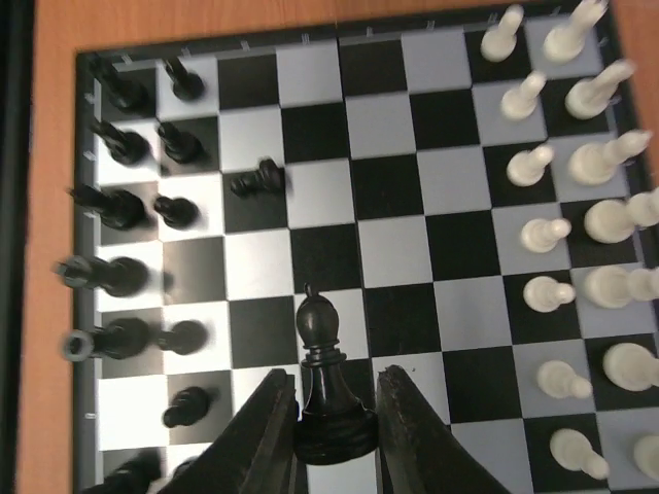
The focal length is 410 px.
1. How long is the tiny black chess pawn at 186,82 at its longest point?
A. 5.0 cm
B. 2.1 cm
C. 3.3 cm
B.
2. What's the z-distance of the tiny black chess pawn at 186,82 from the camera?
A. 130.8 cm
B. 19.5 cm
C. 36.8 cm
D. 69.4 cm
B.
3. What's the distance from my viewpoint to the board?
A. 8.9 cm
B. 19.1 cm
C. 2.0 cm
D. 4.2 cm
B.
